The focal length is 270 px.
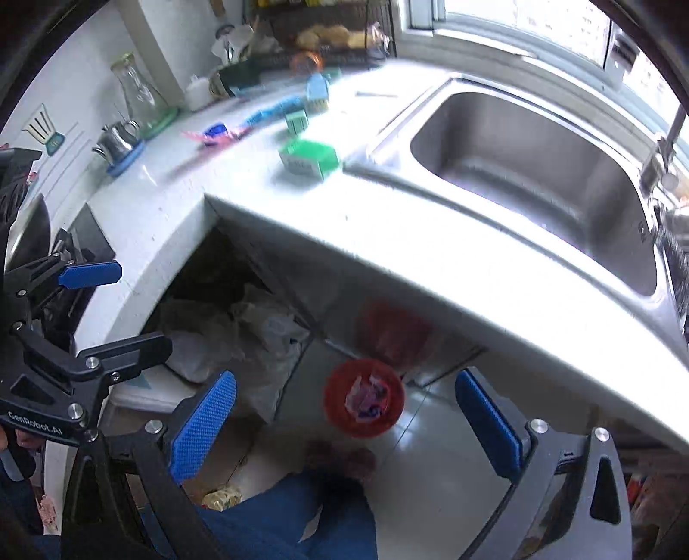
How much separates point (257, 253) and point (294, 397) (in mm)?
683

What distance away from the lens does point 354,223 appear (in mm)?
207

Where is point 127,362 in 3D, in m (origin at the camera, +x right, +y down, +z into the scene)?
(-0.093, 0.029, 0.080)

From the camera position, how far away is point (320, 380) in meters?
0.933

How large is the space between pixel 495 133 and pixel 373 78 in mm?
269

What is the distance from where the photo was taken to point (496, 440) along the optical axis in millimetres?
69

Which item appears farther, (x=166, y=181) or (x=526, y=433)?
(x=166, y=181)

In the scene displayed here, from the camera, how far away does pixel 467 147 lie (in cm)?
46.1

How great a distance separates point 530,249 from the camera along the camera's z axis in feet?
0.573

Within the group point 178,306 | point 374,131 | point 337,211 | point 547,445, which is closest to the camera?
point 547,445

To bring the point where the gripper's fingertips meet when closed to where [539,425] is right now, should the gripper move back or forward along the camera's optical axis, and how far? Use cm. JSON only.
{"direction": "back", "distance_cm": 6.7}

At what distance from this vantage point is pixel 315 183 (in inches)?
9.30

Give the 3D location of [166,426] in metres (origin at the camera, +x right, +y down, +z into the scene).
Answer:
(-0.058, 0.043, 0.062)

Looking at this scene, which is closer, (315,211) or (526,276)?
(526,276)

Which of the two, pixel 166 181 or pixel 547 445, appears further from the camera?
pixel 166 181

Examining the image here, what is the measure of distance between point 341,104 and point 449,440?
0.988 metres

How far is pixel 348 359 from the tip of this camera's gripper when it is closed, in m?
0.842

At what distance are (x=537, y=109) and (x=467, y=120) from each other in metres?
0.155

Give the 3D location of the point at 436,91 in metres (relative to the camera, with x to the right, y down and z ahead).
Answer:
(0.148, -0.334, 0.319)

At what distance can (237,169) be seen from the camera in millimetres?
273

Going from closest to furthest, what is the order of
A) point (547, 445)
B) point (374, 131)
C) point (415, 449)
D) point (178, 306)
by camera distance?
1. point (547, 445)
2. point (374, 131)
3. point (178, 306)
4. point (415, 449)

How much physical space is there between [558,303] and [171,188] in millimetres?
459

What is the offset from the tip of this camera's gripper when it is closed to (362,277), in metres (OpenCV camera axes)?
(0.013, -0.051, 0.097)

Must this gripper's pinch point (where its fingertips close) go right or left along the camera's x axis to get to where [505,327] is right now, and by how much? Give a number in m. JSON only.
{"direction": "right", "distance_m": 0.108}

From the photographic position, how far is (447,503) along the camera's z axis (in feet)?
2.183

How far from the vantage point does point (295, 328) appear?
2.589ft

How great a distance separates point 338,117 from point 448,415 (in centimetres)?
92.5
